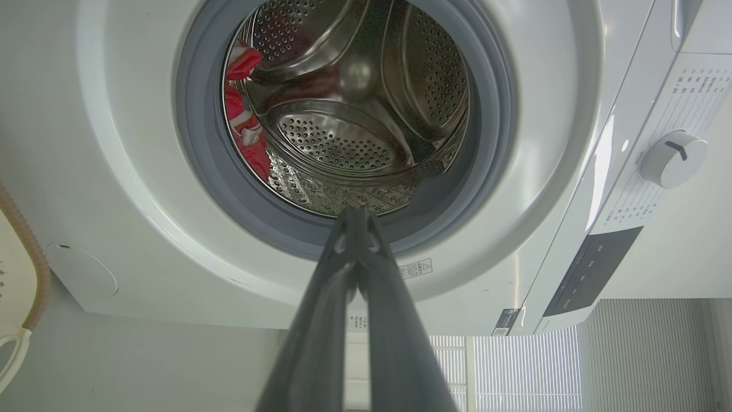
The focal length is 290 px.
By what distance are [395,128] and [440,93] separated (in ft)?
0.421

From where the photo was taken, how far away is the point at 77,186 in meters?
0.329

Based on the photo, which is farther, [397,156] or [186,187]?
[397,156]

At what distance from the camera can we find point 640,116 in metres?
0.267

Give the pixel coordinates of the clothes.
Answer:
(248, 150)

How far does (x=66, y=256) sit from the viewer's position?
1.312 ft

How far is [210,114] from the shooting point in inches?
12.74

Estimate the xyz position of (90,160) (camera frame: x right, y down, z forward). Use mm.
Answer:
(-305, -50, 309)

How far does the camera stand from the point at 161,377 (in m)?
0.702

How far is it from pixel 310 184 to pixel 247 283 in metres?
0.350

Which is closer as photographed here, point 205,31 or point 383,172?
point 205,31

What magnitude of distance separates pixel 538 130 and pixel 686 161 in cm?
15.2

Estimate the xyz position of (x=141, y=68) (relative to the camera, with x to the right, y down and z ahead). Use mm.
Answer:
(-220, -134, 272)

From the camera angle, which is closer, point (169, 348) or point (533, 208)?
point (533, 208)

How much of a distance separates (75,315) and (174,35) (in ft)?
1.751

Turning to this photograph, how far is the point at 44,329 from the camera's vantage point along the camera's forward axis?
433mm

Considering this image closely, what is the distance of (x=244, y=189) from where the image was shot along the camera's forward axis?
1.245 ft

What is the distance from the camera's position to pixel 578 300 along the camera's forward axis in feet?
1.391
